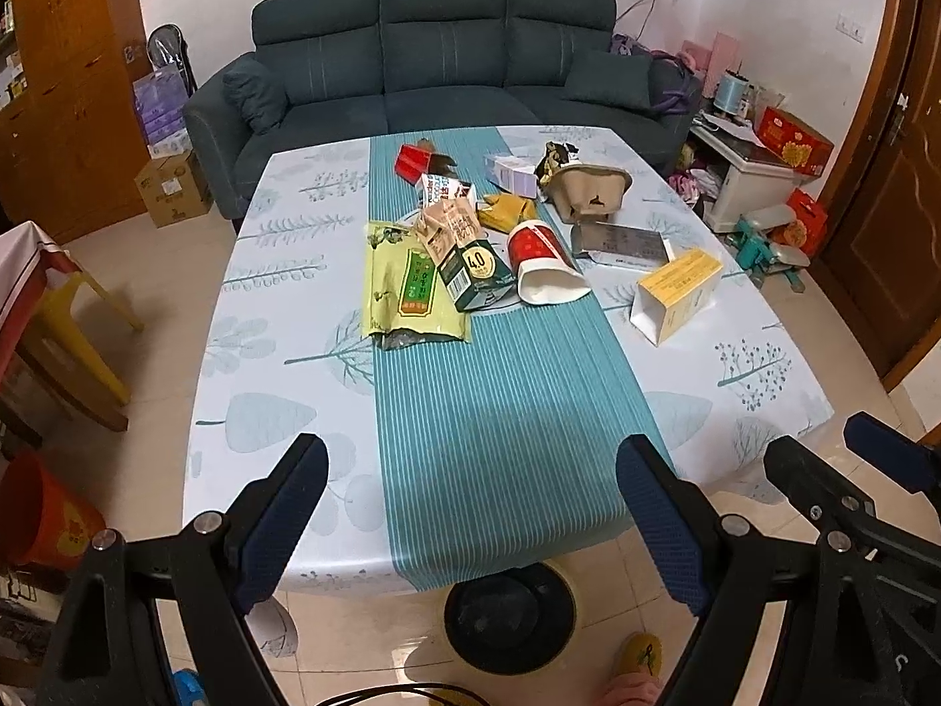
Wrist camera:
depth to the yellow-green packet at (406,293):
14.9 in
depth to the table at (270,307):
15.3 in
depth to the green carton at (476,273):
14.4 in
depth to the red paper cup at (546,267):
14.0 in
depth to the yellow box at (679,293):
13.5 in
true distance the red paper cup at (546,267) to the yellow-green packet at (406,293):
5.1 in
